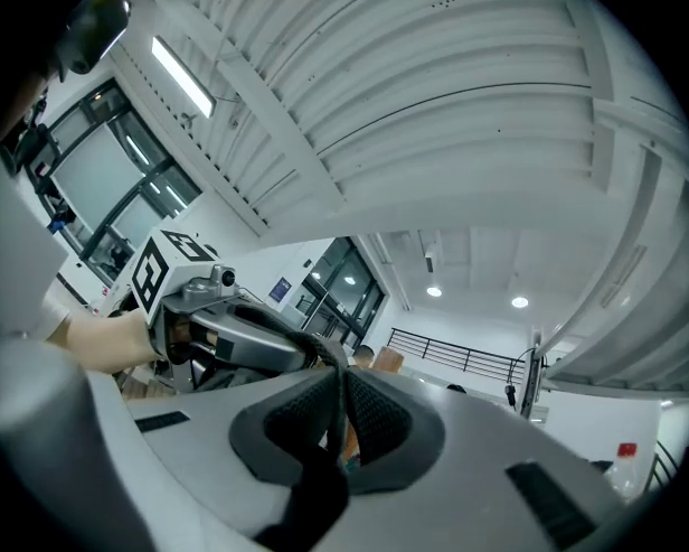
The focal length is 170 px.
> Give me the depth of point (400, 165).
I'd estimate 1.27 meters.
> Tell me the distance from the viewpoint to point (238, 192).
Looks like 3.04 meters.
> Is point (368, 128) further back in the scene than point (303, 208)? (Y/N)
N
